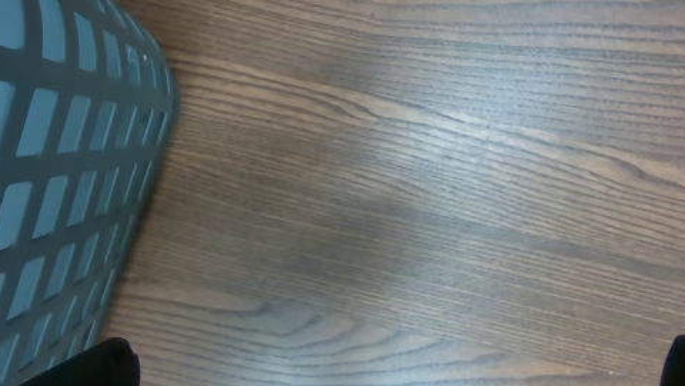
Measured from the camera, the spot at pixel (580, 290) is 32.7 cm away.
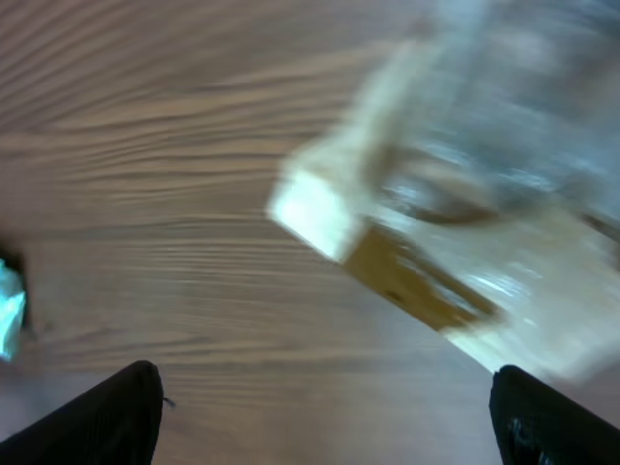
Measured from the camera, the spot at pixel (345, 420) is 28.5 cm away.
